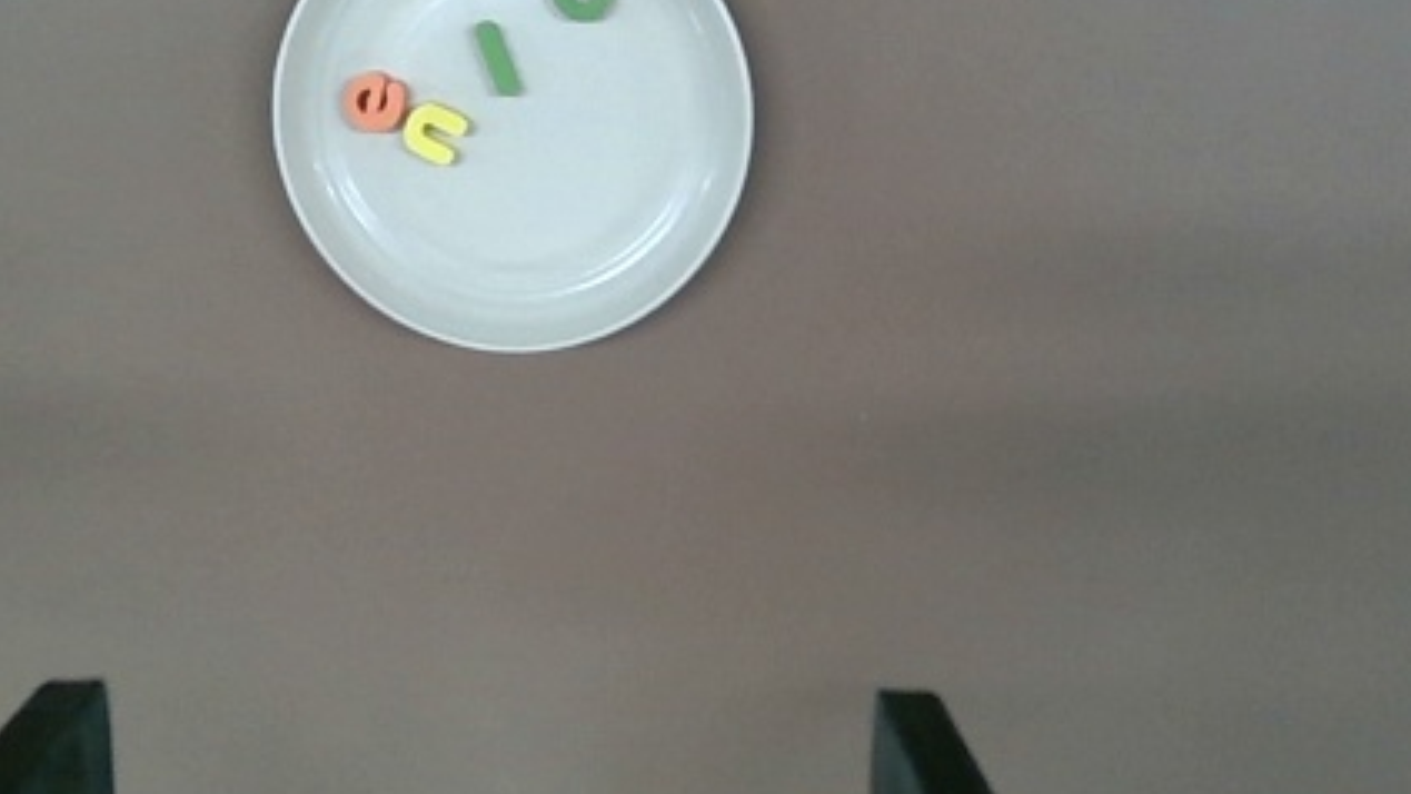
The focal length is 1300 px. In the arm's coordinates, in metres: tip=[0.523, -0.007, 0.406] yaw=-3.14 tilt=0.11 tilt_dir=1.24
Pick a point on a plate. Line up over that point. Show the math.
Plate: pixel (585, 195)
Going straight down, the gripper lands at: (587, 183)
Error right in the image ≈ -0.001 m
Error up in the image ≈ -0.005 m
Image right, in the arm's axes = (cos(yaw), sin(yaw)) = (cos(-3.14), sin(-3.14)) = (-1.000, -0.002)
Image up, in the arm's axes = (-sin(yaw), cos(yaw)) = (0.002, -1.000)
Move = error right × image right + error up × image up = -0.001 × (-1.000, -0.002) + (-0.005) × (0.002, -1.000) = (0.001, 0.005) m
Goal = tip + move = (0.523, -0.007) + (0.001, 0.005) = (0.524, -0.002) m
Length of the move = √(0.001² + 0.005²) = 0.005 m
Lined up before moving (within 0.02 m)? 0.005 < 0.02, so yes
